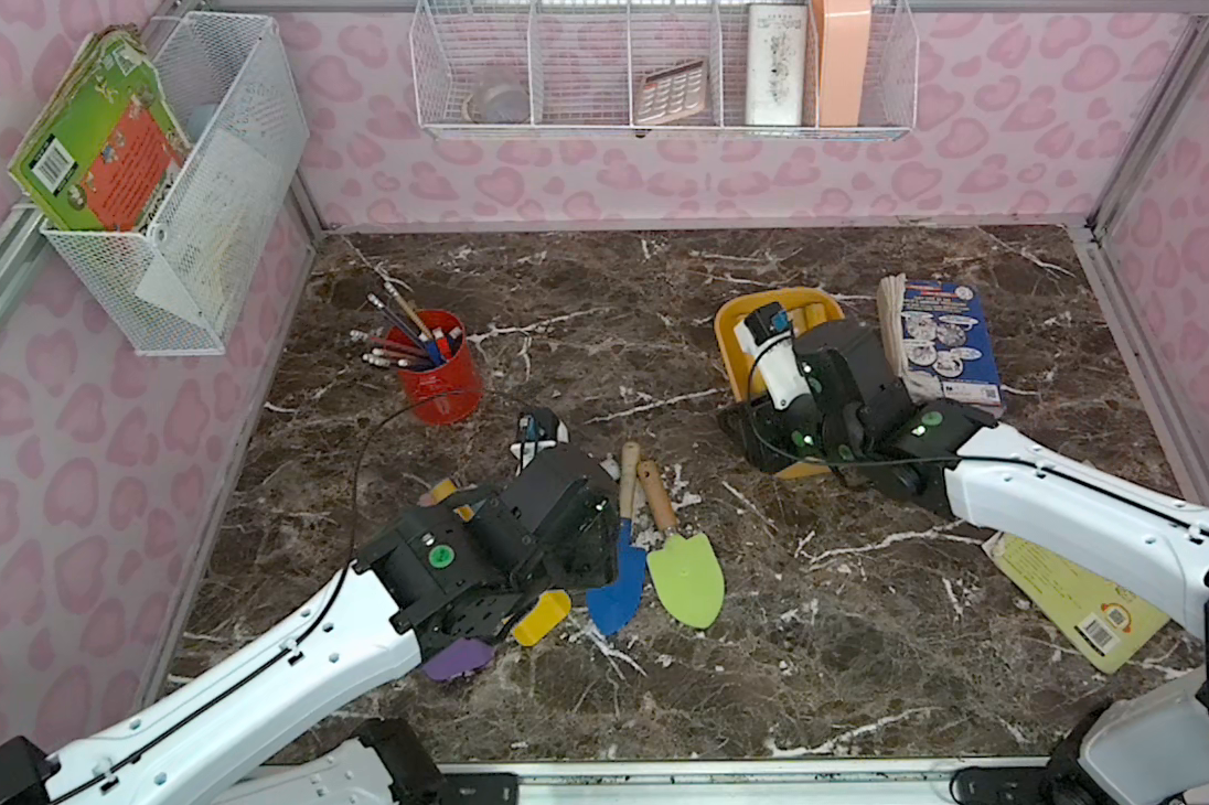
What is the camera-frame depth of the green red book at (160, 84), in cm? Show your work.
Actual size ≈ 13.3 cm
Edges: (127, 25), (193, 142)
Size in pixels = √((193 − 127)² + (142 − 25)²) = 134 px
Focal length ≈ 830 px
Distance = focal length × actual size ÷ size in pixels = 830 × 13.3 ÷ 134 = 82.4 cm
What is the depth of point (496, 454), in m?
0.99
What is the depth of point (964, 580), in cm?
89.0
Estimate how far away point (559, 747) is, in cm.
79.0
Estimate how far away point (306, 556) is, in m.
0.92
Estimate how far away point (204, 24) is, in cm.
91.7
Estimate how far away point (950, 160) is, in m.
1.20
